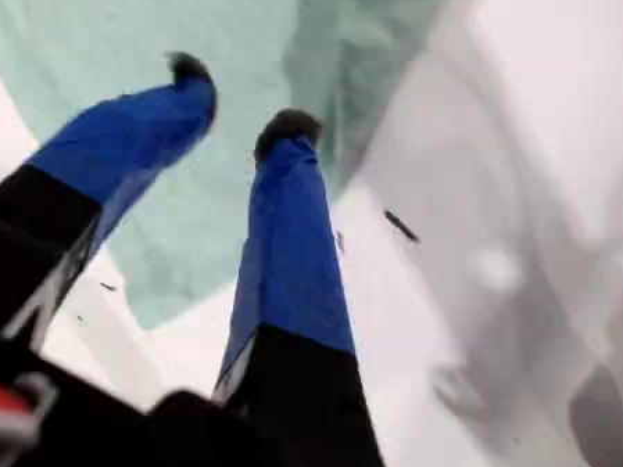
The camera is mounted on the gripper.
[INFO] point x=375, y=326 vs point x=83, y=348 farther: point x=83, y=348
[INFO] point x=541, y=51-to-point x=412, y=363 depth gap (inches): 2.0
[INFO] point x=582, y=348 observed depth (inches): 9.2
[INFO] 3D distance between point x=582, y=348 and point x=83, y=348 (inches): 9.3
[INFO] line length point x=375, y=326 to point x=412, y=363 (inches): 0.8
